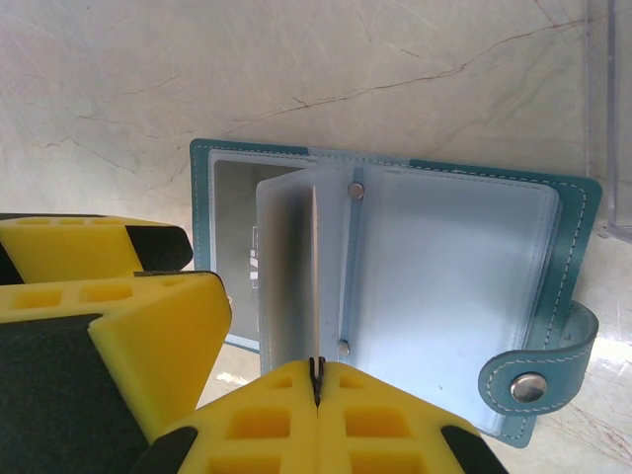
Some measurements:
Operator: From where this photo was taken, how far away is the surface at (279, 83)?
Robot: Around 161 mm.
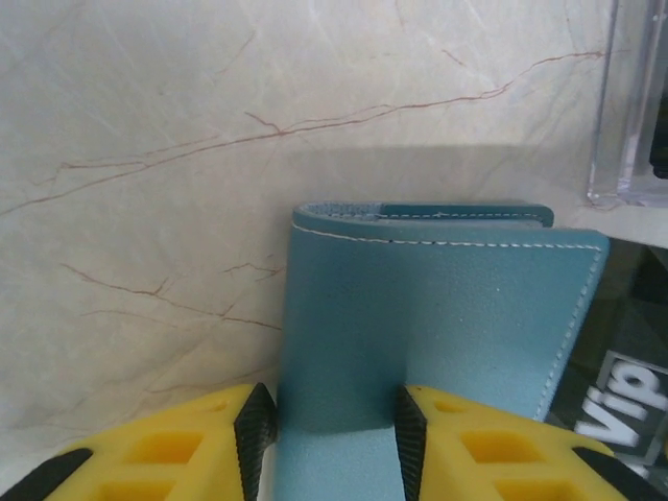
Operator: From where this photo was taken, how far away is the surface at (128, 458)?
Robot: Around 62 mm.
